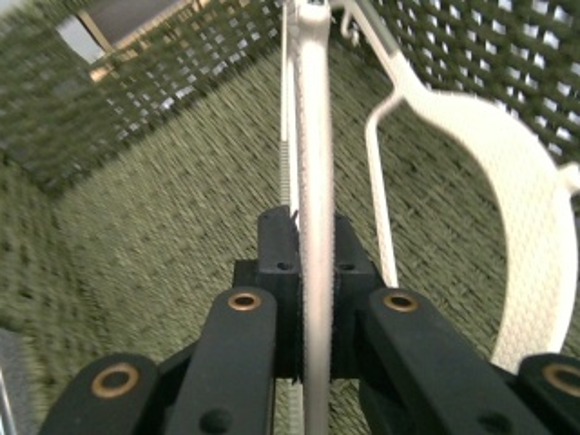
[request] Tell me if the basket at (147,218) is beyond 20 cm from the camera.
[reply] Yes.
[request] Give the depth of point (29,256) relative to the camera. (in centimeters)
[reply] 20.6 cm.
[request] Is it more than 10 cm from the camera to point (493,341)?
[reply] Yes.
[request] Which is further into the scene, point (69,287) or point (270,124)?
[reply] Point (270,124).
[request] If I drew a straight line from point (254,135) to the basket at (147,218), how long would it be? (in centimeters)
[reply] 9.5 cm.
